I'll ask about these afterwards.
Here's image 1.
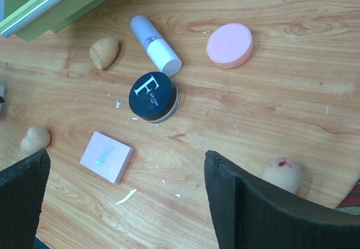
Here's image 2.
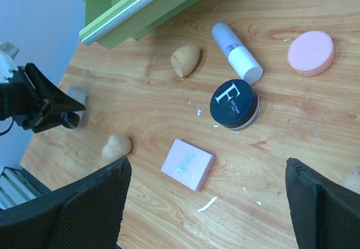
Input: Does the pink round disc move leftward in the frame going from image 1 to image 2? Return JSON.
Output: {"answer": "no"}
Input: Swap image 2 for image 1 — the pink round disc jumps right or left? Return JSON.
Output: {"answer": "left"}
